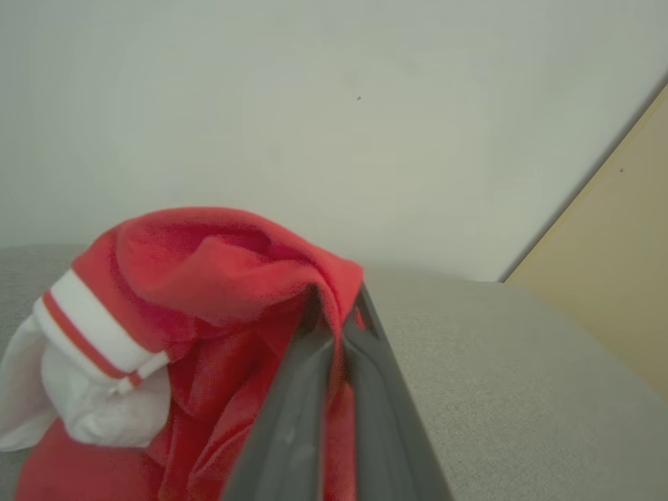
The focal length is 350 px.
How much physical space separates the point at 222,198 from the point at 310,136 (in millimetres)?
137

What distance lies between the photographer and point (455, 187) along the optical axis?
0.605m

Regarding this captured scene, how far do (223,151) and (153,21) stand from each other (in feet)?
0.445

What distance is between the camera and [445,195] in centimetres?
60.8

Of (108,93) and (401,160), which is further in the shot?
(401,160)

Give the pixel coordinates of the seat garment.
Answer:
(210, 278)

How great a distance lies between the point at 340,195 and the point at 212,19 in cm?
25.8

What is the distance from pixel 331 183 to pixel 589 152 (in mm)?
558

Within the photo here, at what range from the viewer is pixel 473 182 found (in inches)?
24.32

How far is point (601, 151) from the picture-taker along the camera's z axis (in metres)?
0.684

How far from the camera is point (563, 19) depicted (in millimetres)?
475

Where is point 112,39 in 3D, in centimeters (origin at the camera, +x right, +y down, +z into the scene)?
(-19.5, -18.5, 32.0)

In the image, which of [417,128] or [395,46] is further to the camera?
[417,128]

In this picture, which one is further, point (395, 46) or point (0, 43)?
point (395, 46)

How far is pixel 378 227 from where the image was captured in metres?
0.588

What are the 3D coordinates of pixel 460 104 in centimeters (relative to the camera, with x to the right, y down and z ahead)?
(18.3, -21.2, 50.5)

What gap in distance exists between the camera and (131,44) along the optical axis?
1.075ft

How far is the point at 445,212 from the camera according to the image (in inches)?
25.07
